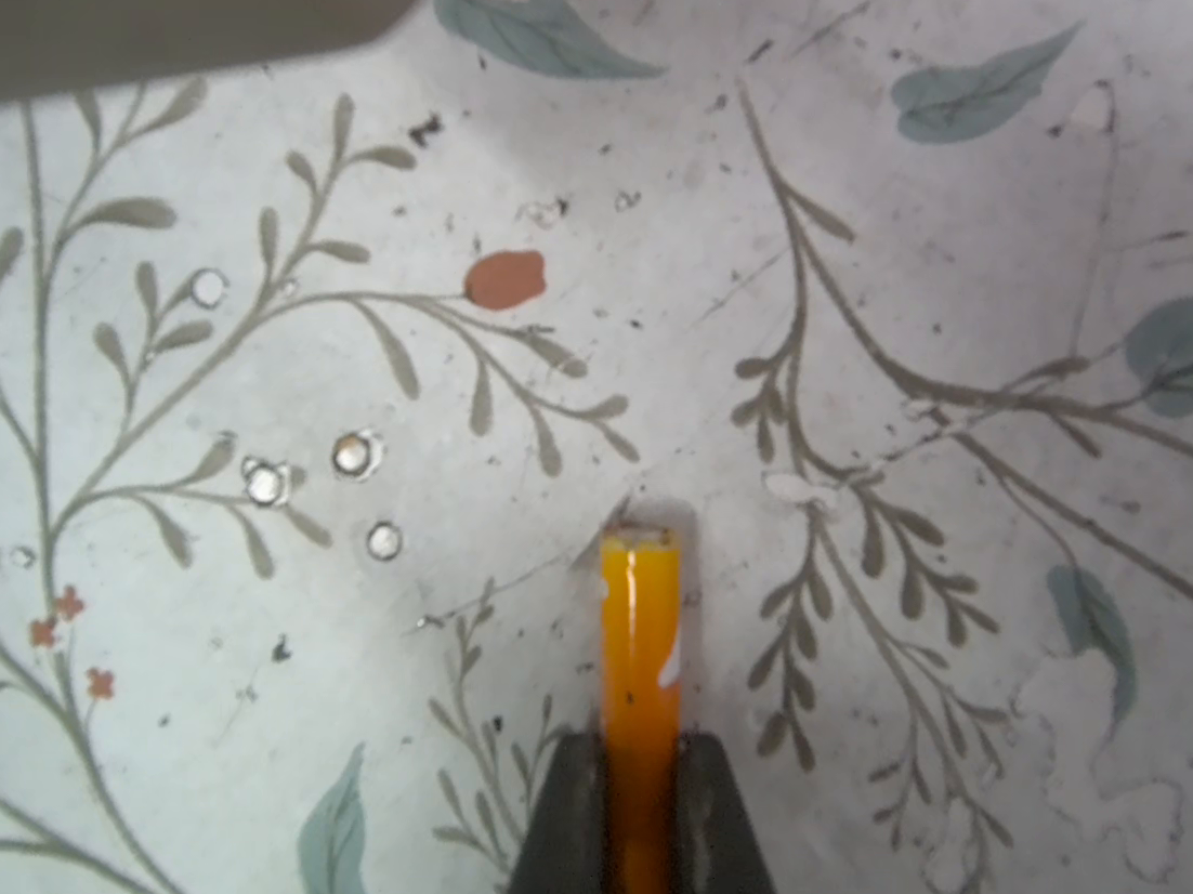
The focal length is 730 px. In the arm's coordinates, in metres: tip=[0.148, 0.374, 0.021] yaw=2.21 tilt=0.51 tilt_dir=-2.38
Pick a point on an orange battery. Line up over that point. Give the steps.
Orange battery: at (639, 551)
Going straight down, the gripper lands at: (633, 778)
Error right in the image ≈ 0.001 m
Error up in the image ≈ 0.029 m
Image right, in the arm's axes = (cos(yaw), sin(yaw)) = (cos(2.21), sin(2.21)) = (-0.597, 0.803)
Image up, in the arm's axes = (-sin(yaw), cos(yaw)) = (-0.803, -0.597)
Move = error right × image right + error up × image up = 0.001 × (-0.597, 0.803) + 0.029 × (-0.803, -0.597) = (-0.024, -0.017) m
Goal = tip + move = (0.148, 0.374) + (-0.024, -0.017) = (0.124, 0.357) m
Length of the move = √((-0.024)² + (-0.017)²) = 0.029 m
Lined up before moving (within 0.02 m)? 0.029 ≥ 0.02, so no
